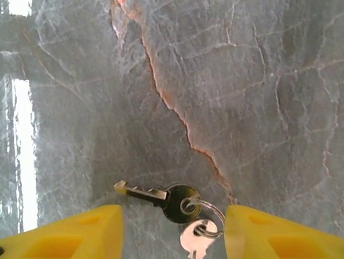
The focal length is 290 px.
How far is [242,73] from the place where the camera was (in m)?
0.09

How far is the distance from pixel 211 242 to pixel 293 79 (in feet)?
0.21

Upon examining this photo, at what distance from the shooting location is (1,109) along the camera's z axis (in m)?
0.09

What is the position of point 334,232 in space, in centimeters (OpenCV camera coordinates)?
(6.2, 3.9, 11.1)

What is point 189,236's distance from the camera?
10.7 cm

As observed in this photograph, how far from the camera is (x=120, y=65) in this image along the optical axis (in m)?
0.09

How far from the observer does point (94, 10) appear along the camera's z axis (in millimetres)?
84

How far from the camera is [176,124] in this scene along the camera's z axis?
96 millimetres

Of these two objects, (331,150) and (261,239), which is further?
(331,150)

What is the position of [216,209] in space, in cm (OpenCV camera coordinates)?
(1.6, 2.9, 10.6)

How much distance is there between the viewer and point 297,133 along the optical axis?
99mm

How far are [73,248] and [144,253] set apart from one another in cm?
4.3

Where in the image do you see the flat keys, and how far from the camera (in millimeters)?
(181,203), 103 millimeters

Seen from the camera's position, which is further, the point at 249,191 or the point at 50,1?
the point at 249,191

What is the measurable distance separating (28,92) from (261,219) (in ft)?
0.26

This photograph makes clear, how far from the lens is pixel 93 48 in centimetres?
8.8

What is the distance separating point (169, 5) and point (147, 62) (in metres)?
0.02
